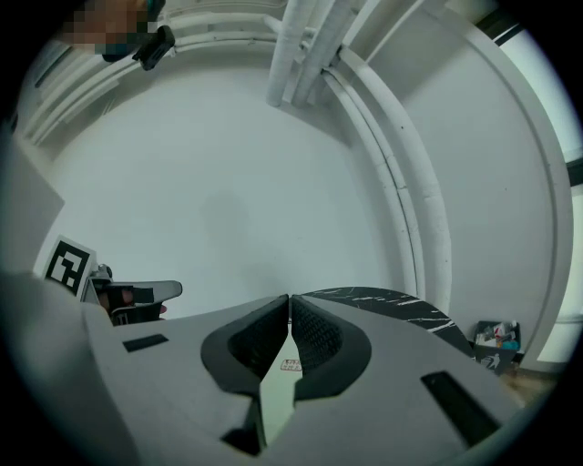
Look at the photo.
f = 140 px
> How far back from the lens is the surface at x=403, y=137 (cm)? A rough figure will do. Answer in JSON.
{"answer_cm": 40}
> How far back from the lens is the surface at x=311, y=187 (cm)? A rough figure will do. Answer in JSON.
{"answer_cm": 77}
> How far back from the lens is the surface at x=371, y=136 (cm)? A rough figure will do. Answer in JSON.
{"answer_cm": 54}
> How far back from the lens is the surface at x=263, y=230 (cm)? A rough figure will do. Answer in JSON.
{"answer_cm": 67}
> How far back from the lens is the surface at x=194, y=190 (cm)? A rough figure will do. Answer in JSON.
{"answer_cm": 59}
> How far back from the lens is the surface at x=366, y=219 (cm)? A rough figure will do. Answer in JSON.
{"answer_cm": 86}
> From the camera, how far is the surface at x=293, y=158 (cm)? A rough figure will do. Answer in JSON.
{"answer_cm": 75}
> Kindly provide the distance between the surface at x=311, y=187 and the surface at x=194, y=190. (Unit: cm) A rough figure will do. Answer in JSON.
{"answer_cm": 63}
